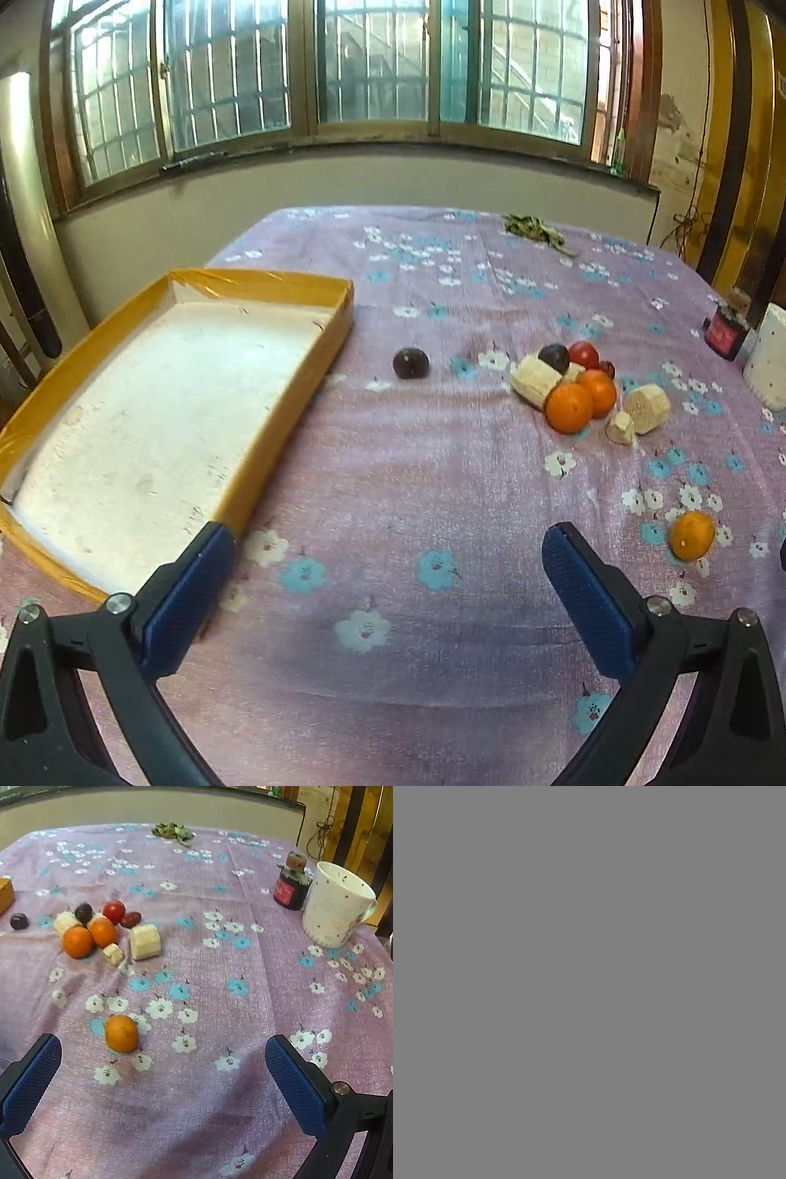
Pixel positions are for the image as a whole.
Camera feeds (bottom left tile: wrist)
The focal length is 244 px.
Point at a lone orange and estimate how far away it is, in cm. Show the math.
Pixel: (122, 1033)
Edge pixels: (104, 1035), (139, 1032)
Apparent size = √((139 - 104)² + (1035 - 1032)²) = 35 px
Actual size ≈ 2.8 cm
Distance = focal length × actual size / apparent size = 244 × 2.8 / 35 = 19.5 cm
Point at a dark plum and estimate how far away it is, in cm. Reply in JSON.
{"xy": [84, 912], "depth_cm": 28.2}
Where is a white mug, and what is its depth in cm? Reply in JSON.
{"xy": [335, 906], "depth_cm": 25.2}
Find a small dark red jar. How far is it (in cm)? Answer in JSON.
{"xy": [292, 889], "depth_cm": 33.8}
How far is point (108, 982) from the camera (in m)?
0.246
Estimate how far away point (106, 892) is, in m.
0.360
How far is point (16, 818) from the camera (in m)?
1.120
